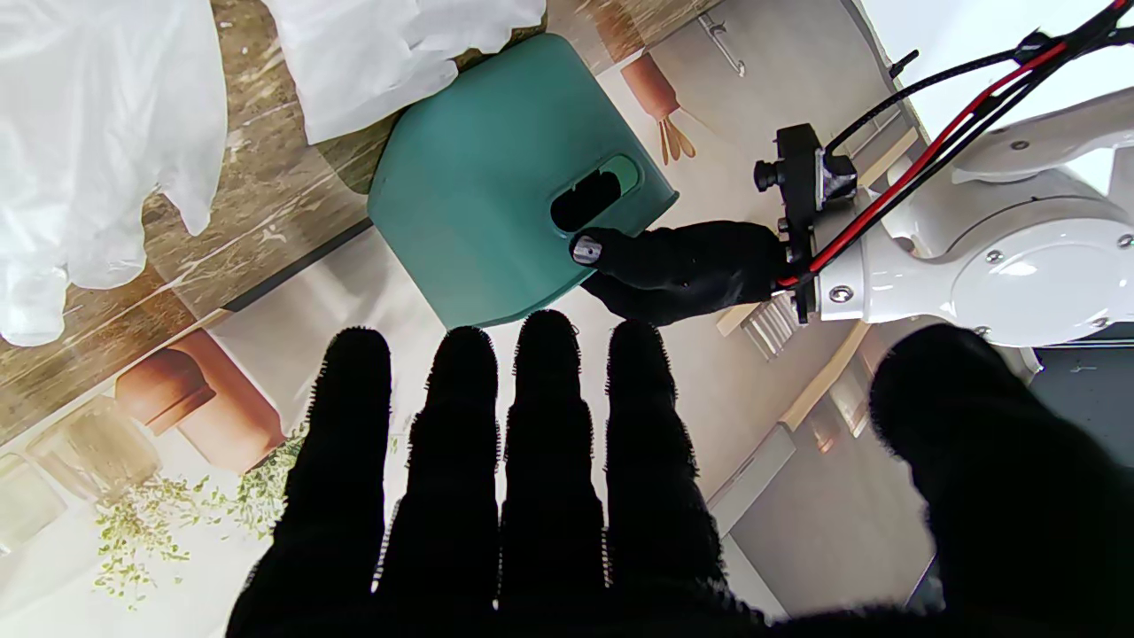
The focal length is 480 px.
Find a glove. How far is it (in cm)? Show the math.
Pixel: (679, 273)
Edge pixels: (587, 279), (787, 267)
Apparent span = √((787 − 587)² + (279 − 267)²) = 200 px
Physical span ≈ 12.2 cm
Distance = focal length × physical span / apparent span = 480 × 12.2 / 200 = 29.3 cm
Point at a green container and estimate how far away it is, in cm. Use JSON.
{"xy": [493, 147], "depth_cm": 29.4}
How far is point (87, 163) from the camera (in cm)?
14.6
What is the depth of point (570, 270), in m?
0.299
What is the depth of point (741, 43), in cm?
84.3
